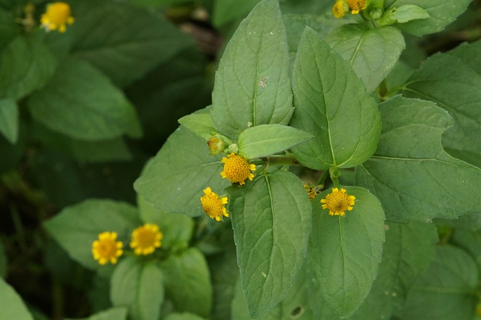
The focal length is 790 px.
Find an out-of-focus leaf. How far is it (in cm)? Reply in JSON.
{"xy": [91, 225], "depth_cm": 34.8}
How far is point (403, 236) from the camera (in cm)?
29.0
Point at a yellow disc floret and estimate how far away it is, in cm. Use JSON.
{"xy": [214, 204], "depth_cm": 24.0}
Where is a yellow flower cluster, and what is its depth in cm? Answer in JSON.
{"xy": [137, 243], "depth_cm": 32.9}
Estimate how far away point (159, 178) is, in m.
0.270
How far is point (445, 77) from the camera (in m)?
0.276
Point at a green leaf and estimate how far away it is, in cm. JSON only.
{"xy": [331, 108], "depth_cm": 24.2}
